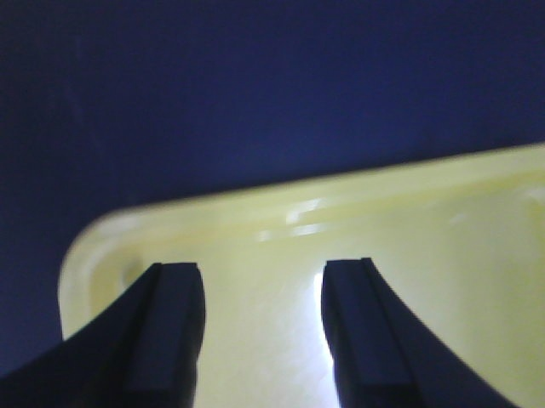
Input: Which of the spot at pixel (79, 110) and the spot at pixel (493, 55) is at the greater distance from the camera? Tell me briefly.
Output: The spot at pixel (493, 55) is further away.
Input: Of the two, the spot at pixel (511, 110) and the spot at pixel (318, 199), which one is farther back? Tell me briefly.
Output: The spot at pixel (511, 110) is farther.
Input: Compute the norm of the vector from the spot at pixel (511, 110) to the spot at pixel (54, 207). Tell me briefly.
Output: It comes to 11.8 inches.
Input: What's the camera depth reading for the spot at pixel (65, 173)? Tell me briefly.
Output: Depth: 9.6 inches.
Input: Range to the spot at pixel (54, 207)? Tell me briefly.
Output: It's 9.5 inches away.
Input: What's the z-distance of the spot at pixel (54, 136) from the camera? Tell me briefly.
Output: Approximately 9.6 inches.
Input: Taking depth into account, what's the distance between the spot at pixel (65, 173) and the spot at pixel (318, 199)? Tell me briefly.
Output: roughly 5.7 inches
